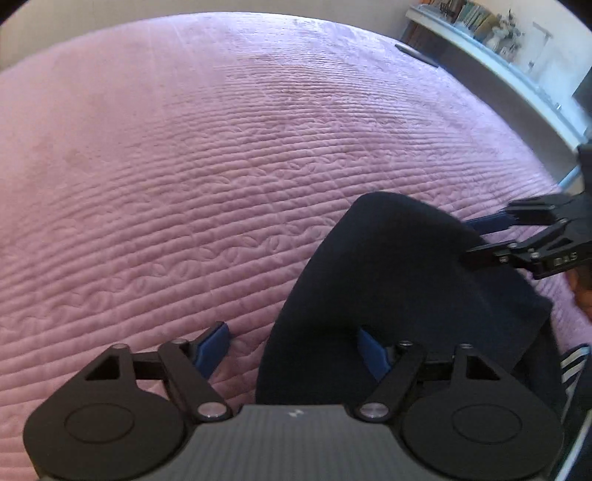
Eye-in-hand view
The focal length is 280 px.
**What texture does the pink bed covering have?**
Quilted, with stitched lines

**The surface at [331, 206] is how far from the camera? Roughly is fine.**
around 21 cm

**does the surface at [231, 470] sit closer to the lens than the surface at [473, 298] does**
yes

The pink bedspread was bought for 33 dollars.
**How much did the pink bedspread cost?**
The pink bedspread cost 33 dollars.

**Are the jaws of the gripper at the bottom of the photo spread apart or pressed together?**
Spread apart

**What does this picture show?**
A dark piece of fabric lies on a pink quilted bed cover, with a black gripper in the foreground and another gripper reaching in from the right.

